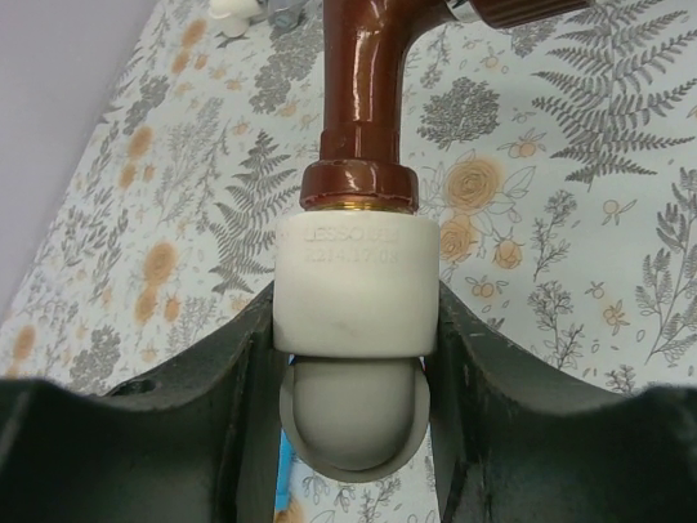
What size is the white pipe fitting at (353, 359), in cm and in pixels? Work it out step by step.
Real size ≈ 5.8 cm
Endpoints: (349, 481), (359, 211)
Size in pixels = √((359 - 349)² + (481 - 211)²) = 270 px
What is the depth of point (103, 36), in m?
0.643
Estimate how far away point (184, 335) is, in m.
0.100
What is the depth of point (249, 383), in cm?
9.1
